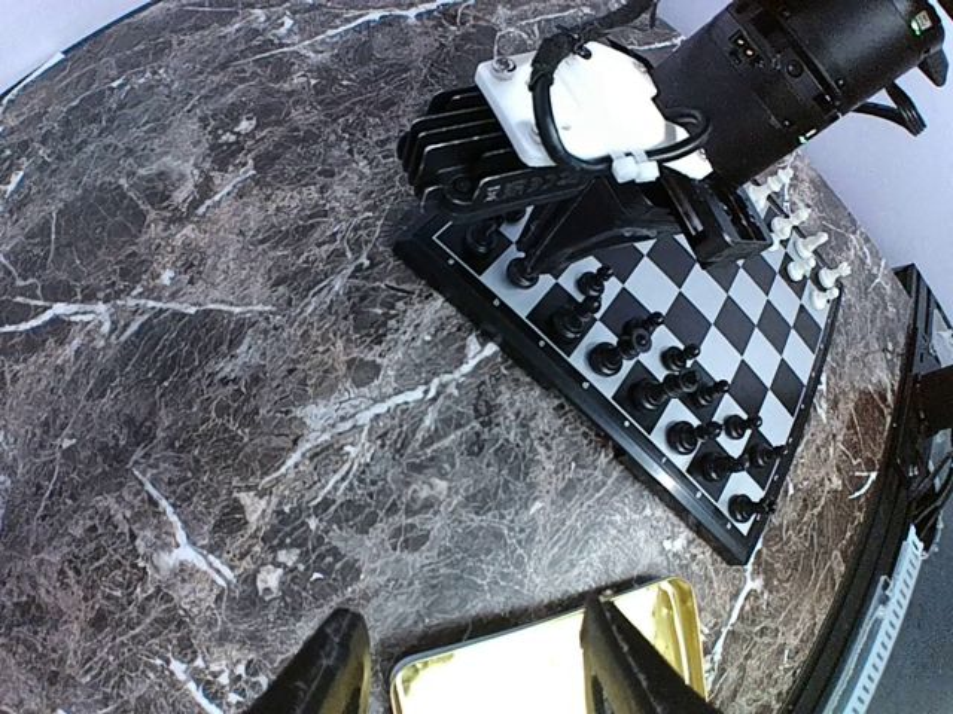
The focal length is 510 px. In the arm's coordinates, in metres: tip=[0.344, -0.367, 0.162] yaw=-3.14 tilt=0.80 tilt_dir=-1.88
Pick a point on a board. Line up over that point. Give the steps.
Board: pixel (755, 326)
Where the gripper would land: (382, 571)
Offset right in the image ~ 0.246 m
Offset up in the image ~ 0.142 m
Image right, in the arm's axes = (cos(yaw), sin(yaw)) = (cos(-3.14), sin(-3.14)) = (-1.000, -0.002)
Image up, in the arm's axes = (-sin(yaw), cos(yaw)) = (0.002, -1.000)
Move = offset right * image right + offset up * image up = 0.246 * (-1.000, -0.002) + 0.142 * (0.002, -1.000) = (-0.246, -0.142) m
New position = tip + move = (0.344, -0.367) + (-0.246, -0.142) = (0.098, -0.509) m
Length of the move = sqrt((-0.246)**2 + (-0.142)**2) = 0.284 m
Lined up to begin with (within 0.02 m)? 0.284 >= 0.02, so no
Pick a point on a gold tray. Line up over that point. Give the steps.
Gold tray: pixel (521, 670)
Where the gripper would land: (382, 571)
Offset right in the image ~ 0.069 m
Offset up in the image ~ -0.055 m
Image right, in the arm's axes = (cos(yaw), sin(yaw)) = (cos(-3.14), sin(-3.14)) = (-1.000, -0.002)
Image up, in the arm's axes = (-sin(yaw), cos(yaw)) = (0.002, -1.000)
Move = offset right * image right + offset up * image up = 0.069 * (-1.000, -0.002) + (-0.055) * (0.002, -1.000) = (-0.069, 0.055) m
New position = tip + move = (0.344, -0.367) + (-0.069, 0.055) = (0.275, -0.312) m
Length of the move = sqrt((-0.069)**2 + 0.055**2) = 0.088 m
Lined up to begin with (within 0.02 m)? 0.088 >= 0.02, so no
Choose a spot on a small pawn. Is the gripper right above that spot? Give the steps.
Small pawn: pixel (828, 275)
Where the gripper would land: (382, 571)
Offset right in the image ~ 0.353 m
Offset up in the image ~ 0.196 m
Image right, in the arm's axes = (cos(yaw), sin(yaw)) = (cos(-3.14), sin(-3.14)) = (-1.000, -0.002)
Image up, in the arm's axes = (-sin(yaw), cos(yaw)) = (0.002, -1.000)
Move = offset right * image right + offset up * image up = 0.353 * (-1.000, -0.002) + 0.196 * (0.002, -1.000) = (-0.353, -0.197) m
New position = tip + move = (0.344, -0.367) + (-0.353, -0.197) = (-0.009, -0.564) m
Length of the move = sqrt((-0.353)**2 + (-0.197)**2) = 0.404 m
Lined up (within 0.02 m)? 0.404 >= 0.02, so no
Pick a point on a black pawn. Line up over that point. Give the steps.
Black pawn: pixel (736, 424)
Where the gripper would land: (382, 571)
Offset right in the image ~ 0.205 m
Offset up in the image ~ 0.071 m
Image right, in the arm's axes = (cos(yaw), sin(yaw)) = (cos(-3.14), sin(-3.14)) = (-1.000, -0.002)
Image up, in the arm's axes = (-sin(yaw), cos(yaw)) = (0.002, -1.000)
Move = offset right * image right + offset up * image up = 0.205 * (-1.000, -0.002) + 0.071 * (0.002, -1.000) = (-0.205, -0.071) m
New position = tip + move = (0.344, -0.367) + (-0.205, -0.071) = (0.139, -0.438) m
Length of the move = sqrt((-0.205)**2 + (-0.071)**2) = 0.217 m
Lined up to begin with (within 0.02 m)? 0.217 >= 0.02, so no
